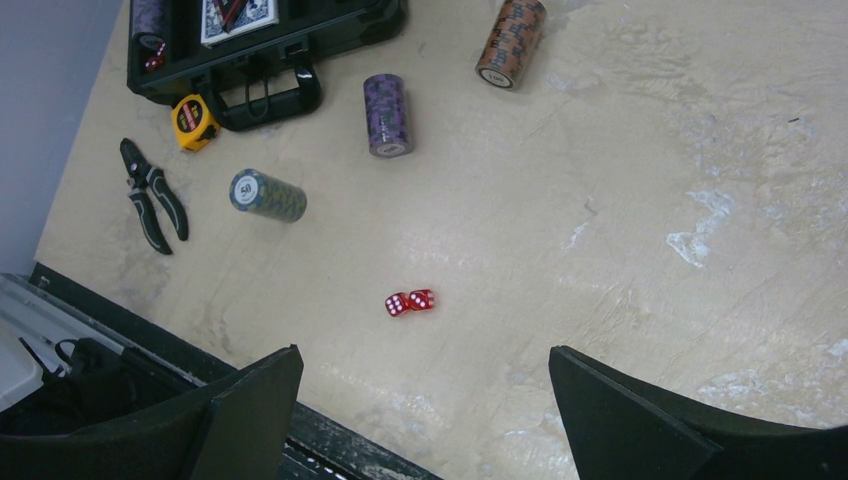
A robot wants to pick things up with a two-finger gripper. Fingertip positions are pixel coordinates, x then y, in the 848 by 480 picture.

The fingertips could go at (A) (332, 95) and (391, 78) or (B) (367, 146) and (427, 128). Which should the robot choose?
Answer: B

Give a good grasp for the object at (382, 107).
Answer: [[357, 131], [435, 116]]

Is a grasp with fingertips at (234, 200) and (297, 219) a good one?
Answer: Yes

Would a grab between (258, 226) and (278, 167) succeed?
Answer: Yes

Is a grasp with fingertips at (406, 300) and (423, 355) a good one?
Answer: No

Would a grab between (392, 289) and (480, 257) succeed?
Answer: No

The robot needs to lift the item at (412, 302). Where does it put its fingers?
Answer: [[408, 280], [417, 323]]

